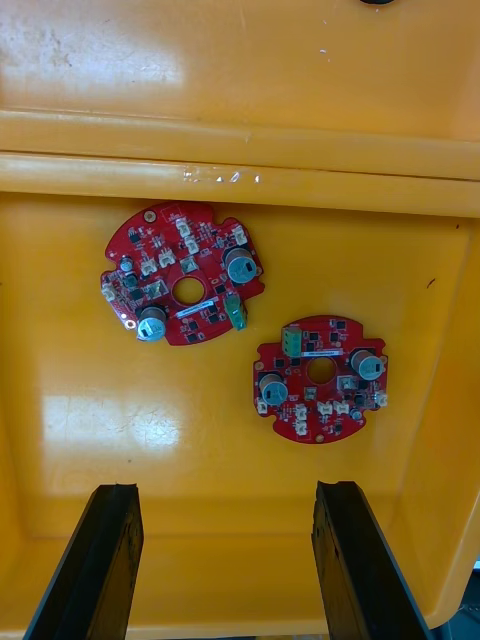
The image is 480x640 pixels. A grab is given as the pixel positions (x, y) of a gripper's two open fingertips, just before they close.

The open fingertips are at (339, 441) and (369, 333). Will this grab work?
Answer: Yes

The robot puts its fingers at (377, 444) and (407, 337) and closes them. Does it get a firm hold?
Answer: No

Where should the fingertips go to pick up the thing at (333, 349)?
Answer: [[272, 338], [392, 377]]

